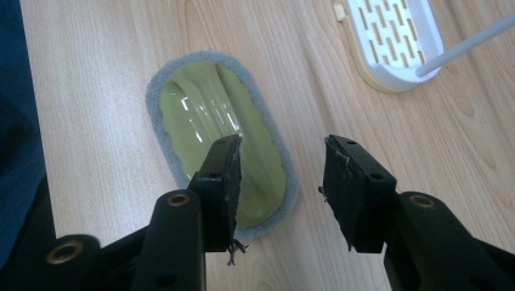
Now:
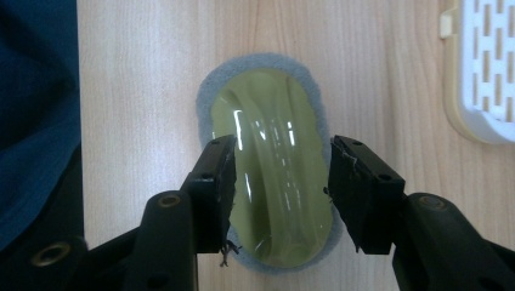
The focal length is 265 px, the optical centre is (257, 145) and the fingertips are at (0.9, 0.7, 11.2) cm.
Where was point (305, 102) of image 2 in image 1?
[239, 84]
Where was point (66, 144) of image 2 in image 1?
[30, 183]
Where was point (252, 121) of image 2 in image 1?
[196, 106]
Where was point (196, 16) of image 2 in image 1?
[135, 39]
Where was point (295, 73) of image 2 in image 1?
[225, 63]
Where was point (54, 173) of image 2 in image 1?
[21, 212]
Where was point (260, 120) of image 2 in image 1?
[202, 103]
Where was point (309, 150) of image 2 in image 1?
[251, 123]
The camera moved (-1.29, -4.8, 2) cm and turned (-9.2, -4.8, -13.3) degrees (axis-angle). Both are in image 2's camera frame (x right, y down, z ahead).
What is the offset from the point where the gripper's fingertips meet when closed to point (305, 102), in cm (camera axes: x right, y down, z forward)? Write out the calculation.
In image 1: (239, 84)
Lens distortion: small
With the camera's turn undone = (239, 84) rotated by (9.2, 4.8, 13.3) degrees = (281, 37)
Parallax in y = 37 - 102 = -65 px
Pixels from centre = 37 - 145 = -108 px
Depth = (focal length × move down - pixels from centre × move ahead) / parallax = (265 × (-4.8) - (-108) × 2) / (-65) = (-1272 - (-216)) / (-65) = -1056 / (-65) = 16.2 cm
Right of the camera = (x - centre x) × depth / focal length = (305 - 257) × 16.2 / 265 = 2.9 cm
Down from the camera = (y - centre y) × depth / focal length = (102 - 145) × 16.2 / 265 = -2.6 cm
From the fingertips = (right, down, depth) - fingertips = (2.9, -2.6, 16.2) - (0.9, 0.7, 11.2) = (2.0, -3.3, 5.0) cm
Is that point where the fingertips would close? no
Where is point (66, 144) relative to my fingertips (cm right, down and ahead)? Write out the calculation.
In image 1: (30, 183)
Lens distortion: small
With the camera's turn undone = (30, 183) rotated by (9.2, 4.8, 13.3) degrees = (67, 92)
Parallax in y = 92 - 144 = -52 px
Pixels from centre = 92 - 145 = -53 px
Depth = (focal length × move down - pixels from centre × move ahead) / parallax = (265 × (-4.8) - (-53) × 2) / (-52) = (-1272 - (-106)) / (-52) = -1166 / (-52) = 22.4 cm
Right of the camera ≈ -16.3 cm
Down from the camera ≈ 0.0 cm
From the fingertips = (right, down, depth) - fingertips = (-16.3, 0.0, 22.4) - (0.9, 0.7, 11.2) = (-17.2, -0.7, 11.2) cm
Is that point where the fingertips would close? no
